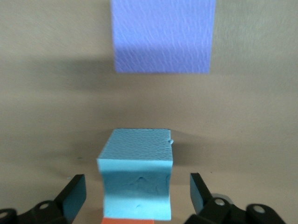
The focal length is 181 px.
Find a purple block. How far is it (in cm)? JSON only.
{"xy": [163, 34], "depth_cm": 12.3}
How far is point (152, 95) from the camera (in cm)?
18.2
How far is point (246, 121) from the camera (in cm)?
18.3
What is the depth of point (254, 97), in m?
0.175
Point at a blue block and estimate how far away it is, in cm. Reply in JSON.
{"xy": [136, 179], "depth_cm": 14.2}
